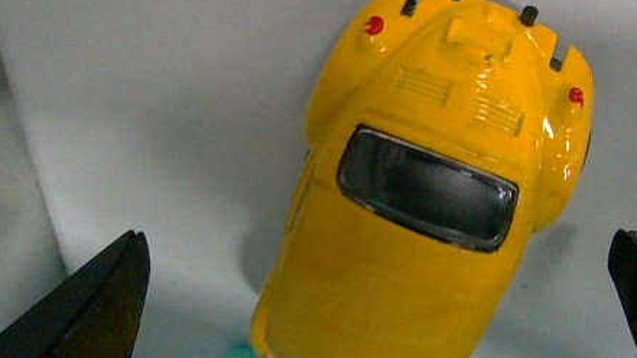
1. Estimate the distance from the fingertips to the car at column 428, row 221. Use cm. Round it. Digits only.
2
